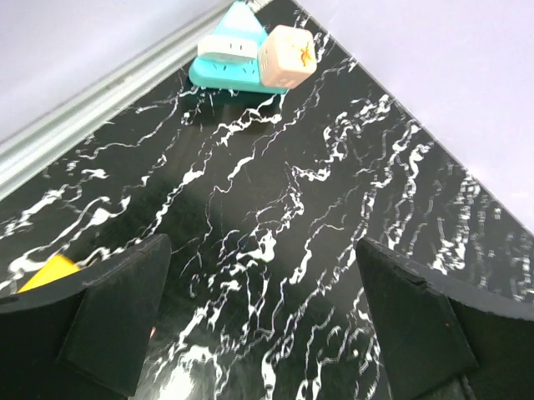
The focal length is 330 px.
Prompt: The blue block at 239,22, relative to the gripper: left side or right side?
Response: Left

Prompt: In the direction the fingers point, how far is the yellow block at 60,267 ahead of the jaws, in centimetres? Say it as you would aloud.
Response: Four centimetres

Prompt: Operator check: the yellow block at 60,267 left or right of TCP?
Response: Left

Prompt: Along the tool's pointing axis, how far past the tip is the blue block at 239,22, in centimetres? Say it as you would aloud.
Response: Thirty-eight centimetres

